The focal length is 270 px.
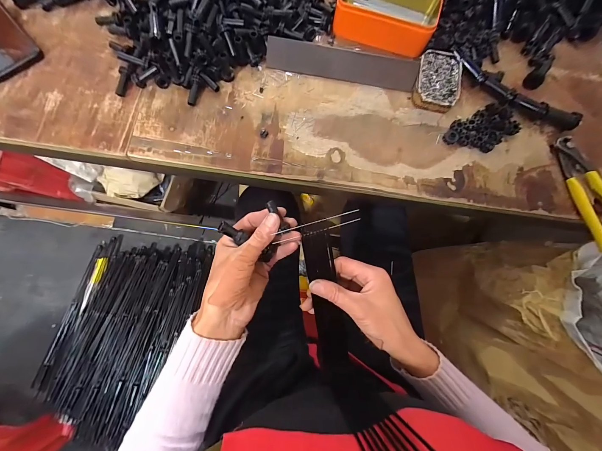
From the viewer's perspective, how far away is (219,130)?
0.36m

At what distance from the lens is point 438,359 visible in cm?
28.4

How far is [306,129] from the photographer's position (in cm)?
37.6

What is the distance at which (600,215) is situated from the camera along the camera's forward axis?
13.88 inches

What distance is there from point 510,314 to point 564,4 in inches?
19.13

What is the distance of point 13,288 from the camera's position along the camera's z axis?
0.97 metres

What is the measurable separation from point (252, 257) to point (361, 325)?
137 millimetres

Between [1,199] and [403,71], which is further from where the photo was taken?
[1,199]

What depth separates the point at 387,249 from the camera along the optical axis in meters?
0.43

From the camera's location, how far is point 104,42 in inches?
14.98

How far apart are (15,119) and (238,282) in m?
0.38

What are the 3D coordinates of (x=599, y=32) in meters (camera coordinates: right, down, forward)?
(0.468, -0.303, 0.415)

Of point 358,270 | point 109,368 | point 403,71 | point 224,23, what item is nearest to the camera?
point 358,270

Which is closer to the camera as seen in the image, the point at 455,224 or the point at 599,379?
the point at 599,379

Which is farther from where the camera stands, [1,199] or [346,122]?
[1,199]

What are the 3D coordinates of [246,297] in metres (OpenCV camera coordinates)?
(-0.058, 0.077, 0.283)

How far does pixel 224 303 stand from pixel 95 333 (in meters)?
0.91

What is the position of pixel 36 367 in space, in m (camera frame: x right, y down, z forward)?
(-0.924, 0.496, 0.927)

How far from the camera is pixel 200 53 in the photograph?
356mm

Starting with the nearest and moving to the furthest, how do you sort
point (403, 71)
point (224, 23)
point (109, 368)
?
1. point (224, 23)
2. point (403, 71)
3. point (109, 368)

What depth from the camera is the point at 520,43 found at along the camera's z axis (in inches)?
16.26

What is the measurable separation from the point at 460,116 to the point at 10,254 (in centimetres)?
146.5

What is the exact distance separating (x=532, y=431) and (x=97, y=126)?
803mm
